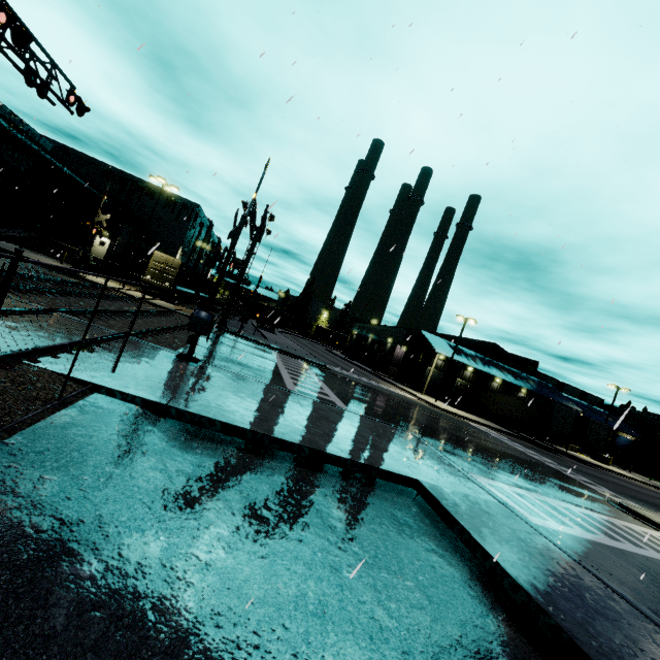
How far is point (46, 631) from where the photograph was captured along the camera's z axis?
7.64 ft

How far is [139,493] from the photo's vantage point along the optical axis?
156 inches

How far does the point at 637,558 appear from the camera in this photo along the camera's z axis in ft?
29.9

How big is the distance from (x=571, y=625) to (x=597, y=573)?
2806mm

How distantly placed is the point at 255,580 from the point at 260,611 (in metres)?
0.38

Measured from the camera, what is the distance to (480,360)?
44.8 meters

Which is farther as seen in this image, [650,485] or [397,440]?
[650,485]

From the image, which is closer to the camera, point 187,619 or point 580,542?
point 187,619

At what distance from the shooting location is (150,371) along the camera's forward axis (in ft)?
26.3

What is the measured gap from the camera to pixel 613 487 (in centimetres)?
2338

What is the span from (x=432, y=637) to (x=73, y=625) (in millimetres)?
3642

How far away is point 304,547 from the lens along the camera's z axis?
179 inches

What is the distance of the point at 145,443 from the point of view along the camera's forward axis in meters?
5.26

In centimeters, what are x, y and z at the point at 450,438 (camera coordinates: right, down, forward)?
(622, 563, 1708)

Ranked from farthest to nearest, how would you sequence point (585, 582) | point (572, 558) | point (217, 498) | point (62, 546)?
point (572, 558) → point (585, 582) → point (217, 498) → point (62, 546)

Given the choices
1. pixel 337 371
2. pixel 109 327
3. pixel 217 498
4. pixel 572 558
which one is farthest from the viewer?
pixel 337 371

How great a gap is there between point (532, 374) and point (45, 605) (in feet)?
191

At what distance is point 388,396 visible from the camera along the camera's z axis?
85.1 ft

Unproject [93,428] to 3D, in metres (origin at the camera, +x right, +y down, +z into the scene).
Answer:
(-3.49, 1.45, 4.86)

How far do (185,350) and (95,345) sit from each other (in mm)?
5220

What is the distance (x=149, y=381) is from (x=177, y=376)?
3.82 feet

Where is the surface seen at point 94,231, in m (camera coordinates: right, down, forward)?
(-17.03, -7.12, 23.84)

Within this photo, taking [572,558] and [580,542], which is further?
[580,542]
